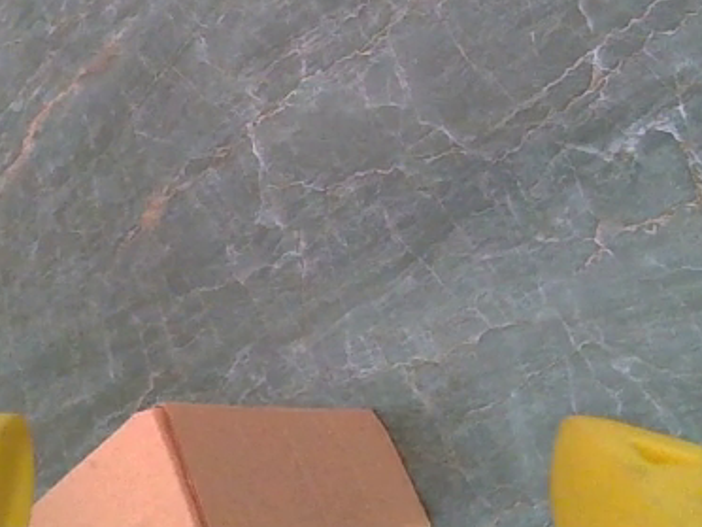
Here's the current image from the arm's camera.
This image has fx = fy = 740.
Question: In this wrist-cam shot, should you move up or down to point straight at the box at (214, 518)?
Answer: Down.

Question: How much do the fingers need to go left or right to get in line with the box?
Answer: Left by 1.7 cm.

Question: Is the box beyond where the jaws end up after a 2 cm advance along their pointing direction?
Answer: Yes.

